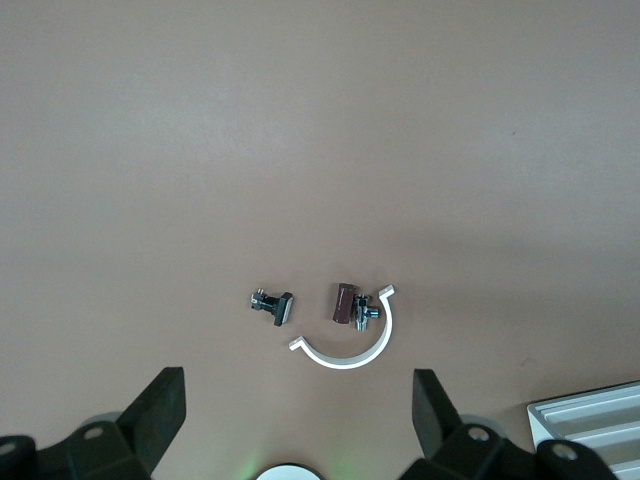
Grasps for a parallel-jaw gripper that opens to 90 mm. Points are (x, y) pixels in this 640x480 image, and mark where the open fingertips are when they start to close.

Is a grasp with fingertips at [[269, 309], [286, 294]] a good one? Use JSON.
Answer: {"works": false, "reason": "too_narrow"}

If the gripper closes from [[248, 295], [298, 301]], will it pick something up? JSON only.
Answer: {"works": true}

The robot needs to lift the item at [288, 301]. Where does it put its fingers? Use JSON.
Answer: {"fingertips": [[270, 329], [276, 283]]}

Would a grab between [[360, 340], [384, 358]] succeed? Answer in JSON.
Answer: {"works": true}

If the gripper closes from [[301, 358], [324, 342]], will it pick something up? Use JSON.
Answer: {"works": true}

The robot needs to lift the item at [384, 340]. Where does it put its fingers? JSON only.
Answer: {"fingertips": [[361, 345], [374, 361]]}

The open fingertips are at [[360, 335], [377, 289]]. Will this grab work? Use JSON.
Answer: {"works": false, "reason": "blocked"}

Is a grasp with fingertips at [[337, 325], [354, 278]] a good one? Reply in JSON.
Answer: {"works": true}

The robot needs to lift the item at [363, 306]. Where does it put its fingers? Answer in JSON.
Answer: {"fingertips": [[345, 326], [366, 288]]}

